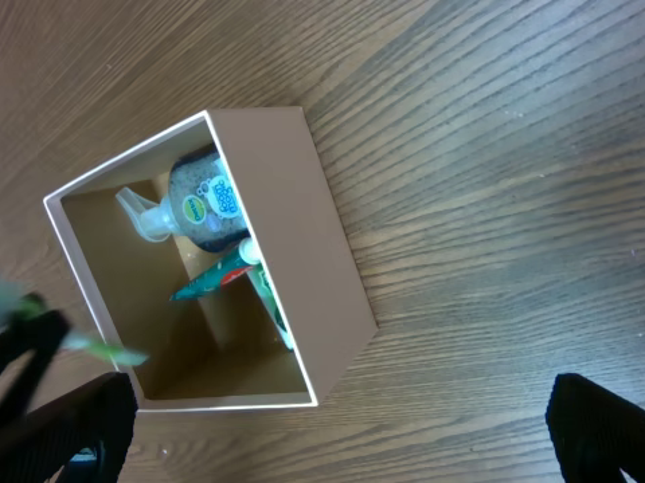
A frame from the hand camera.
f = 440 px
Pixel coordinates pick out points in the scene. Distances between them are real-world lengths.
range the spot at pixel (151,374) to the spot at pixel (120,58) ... 11.4 inches
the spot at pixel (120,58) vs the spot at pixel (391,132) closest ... The spot at pixel (391,132)
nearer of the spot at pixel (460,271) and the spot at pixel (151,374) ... The spot at pixel (460,271)
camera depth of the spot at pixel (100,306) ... 14.1 inches
